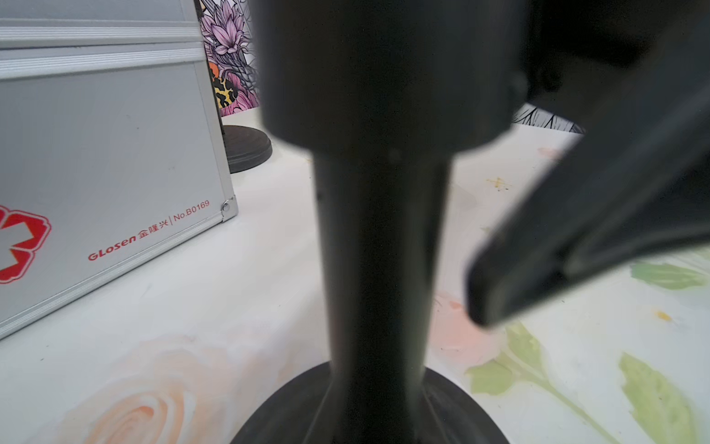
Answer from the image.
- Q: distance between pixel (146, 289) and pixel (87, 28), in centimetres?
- 13.1 cm
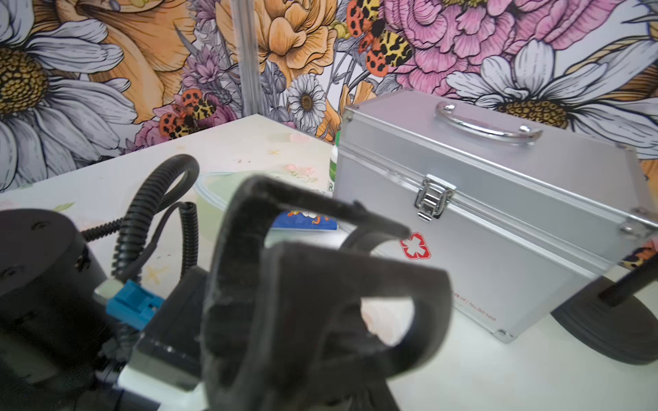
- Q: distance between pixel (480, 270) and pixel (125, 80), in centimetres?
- 66.1 cm
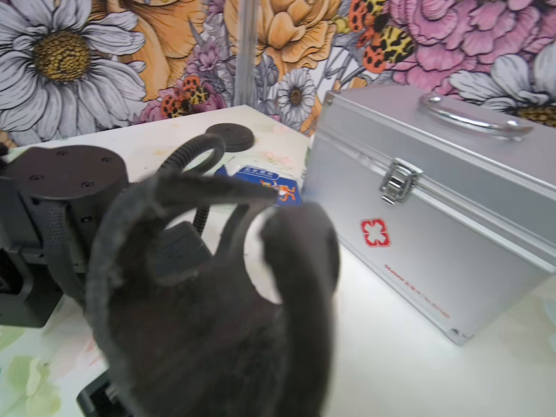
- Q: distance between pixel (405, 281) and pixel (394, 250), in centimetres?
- 3.5 cm
